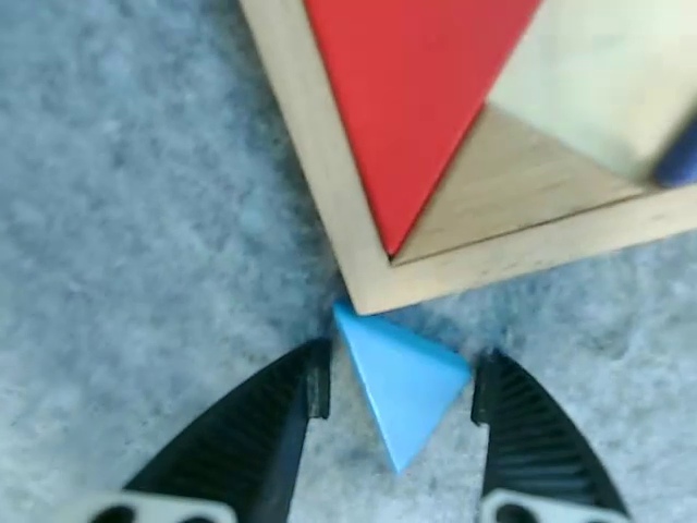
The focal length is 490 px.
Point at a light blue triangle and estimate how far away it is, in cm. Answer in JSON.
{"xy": [412, 378], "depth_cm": 11.3}
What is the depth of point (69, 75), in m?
0.092
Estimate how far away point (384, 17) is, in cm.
7.9
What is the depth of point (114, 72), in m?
0.092
